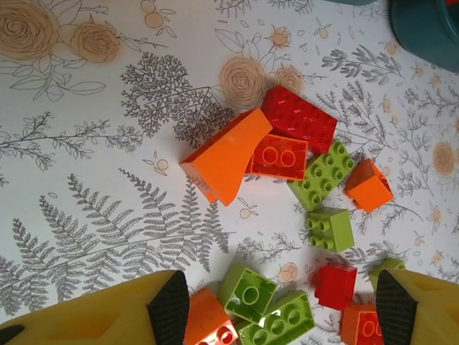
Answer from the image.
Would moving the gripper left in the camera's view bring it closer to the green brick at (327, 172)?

No

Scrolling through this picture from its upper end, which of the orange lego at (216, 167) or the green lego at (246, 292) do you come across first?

The orange lego

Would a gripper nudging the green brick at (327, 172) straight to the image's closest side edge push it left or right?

Right

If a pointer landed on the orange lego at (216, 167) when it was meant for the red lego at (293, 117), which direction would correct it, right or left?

Right

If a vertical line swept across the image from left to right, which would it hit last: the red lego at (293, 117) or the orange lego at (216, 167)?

The red lego

